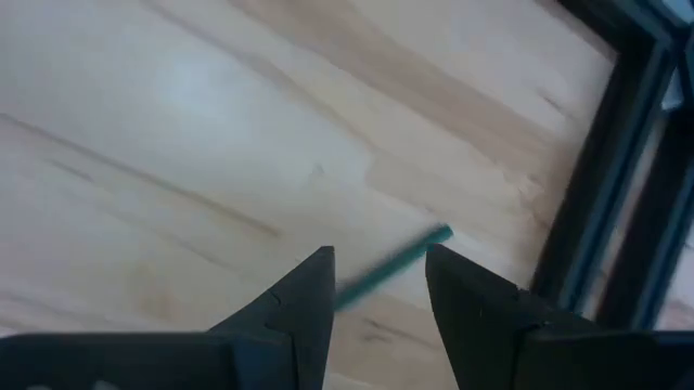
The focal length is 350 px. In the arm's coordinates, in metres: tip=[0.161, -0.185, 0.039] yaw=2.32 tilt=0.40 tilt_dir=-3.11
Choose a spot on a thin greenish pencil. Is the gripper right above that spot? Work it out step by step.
Thin greenish pencil: pixel (390, 267)
Spot straight below the gripper: (337, 228)
Error right in the image ~ 0.027 m
Error up in the image ~ -0.021 m
Image right, in the arm's axes = (cos(yaw), sin(yaw)) = (cos(2.32), sin(2.32)) = (-0.681, 0.732)
Image up, in the arm's axes = (-sin(yaw), cos(yaw)) = (-0.732, -0.681)
Move = error right * image right + error up * image up = 0.027 * (-0.681, 0.732) + (-0.021) * (-0.732, -0.681) = (-0.003, 0.034) m
New position = tip + move = (0.161, -0.185) + (-0.003, 0.034) = (0.158, -0.151) m
Distance to move = sqrt((-0.003)**2 + 0.034**2) = 0.034 m
Lined up (within 0.02 m)? 0.034 >= 0.02, so no
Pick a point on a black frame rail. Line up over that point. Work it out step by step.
Black frame rail: pixel (607, 206)
Spot straight below the gripper: (337, 228)
Error right in the image ~ 0.150 m
Error up in the image ~ 0.008 m
Image right, in the arm's axes = (cos(yaw), sin(yaw)) = (cos(2.32), sin(2.32)) = (-0.681, 0.732)
Image up, in the arm's axes = (-sin(yaw), cos(yaw)) = (-0.732, -0.681)
Move = error right * image right + error up * image up = 0.150 * (-0.681, 0.732) + 0.008 * (-0.732, -0.681) = (-0.108, 0.104) m
New position = tip + move = (0.161, -0.185) + (-0.108, 0.104) = (0.053, -0.081) m
Distance to move = sqrt((-0.108)**2 + 0.104**2) = 0.150 m
Lined up already (within 0.02 m)? 0.150 >= 0.02, so no
